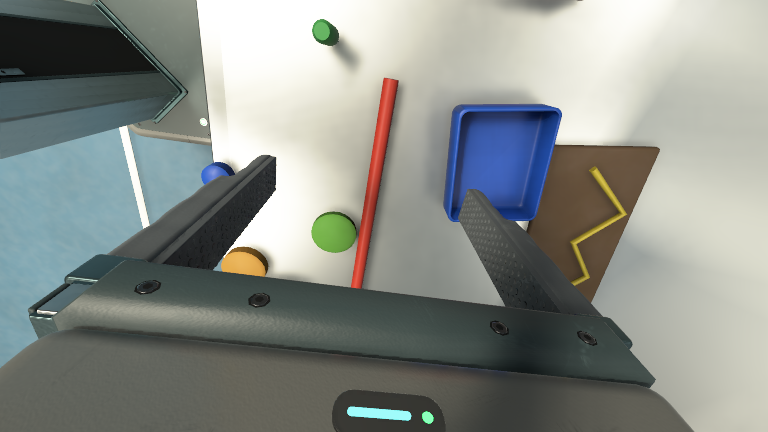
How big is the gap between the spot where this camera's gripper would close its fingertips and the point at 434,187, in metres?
0.129

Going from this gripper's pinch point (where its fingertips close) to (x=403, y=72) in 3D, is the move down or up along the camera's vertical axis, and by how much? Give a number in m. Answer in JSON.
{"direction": "up", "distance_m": 0.109}

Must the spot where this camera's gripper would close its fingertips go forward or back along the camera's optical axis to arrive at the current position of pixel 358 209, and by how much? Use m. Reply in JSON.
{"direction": "forward", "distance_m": 0.123}

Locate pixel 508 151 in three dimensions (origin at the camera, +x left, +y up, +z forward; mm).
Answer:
(-124, 64, 300)

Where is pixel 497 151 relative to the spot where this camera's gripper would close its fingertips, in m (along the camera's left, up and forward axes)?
(-0.121, 0.046, 0.093)

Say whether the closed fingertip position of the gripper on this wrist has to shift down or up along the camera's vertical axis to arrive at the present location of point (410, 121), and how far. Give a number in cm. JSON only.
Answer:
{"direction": "up", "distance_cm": 7.2}

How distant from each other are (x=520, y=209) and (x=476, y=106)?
126 millimetres

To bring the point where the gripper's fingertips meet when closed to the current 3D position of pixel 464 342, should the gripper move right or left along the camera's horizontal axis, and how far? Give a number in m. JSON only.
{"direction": "right", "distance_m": 0.026}

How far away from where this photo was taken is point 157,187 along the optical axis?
3.972 feet

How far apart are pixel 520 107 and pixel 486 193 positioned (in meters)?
0.093

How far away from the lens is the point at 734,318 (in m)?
0.421

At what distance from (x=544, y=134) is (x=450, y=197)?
10.4 centimetres

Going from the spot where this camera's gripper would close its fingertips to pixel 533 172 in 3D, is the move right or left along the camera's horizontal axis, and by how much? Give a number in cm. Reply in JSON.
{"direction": "right", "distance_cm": 15.9}

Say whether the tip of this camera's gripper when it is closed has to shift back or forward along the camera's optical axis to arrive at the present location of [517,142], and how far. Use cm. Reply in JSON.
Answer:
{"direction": "forward", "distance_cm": 8.9}

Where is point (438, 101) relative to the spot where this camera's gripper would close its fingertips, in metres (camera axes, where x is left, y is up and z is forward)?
(-0.059, 0.088, 0.073)

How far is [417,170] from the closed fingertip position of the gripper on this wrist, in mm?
116

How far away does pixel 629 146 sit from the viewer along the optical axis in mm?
299

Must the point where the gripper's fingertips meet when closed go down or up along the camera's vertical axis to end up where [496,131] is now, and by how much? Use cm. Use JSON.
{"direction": "up", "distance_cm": 6.3}

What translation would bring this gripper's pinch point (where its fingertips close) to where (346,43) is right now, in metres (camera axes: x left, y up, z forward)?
(0.024, 0.129, 0.050)

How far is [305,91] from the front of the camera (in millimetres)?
274
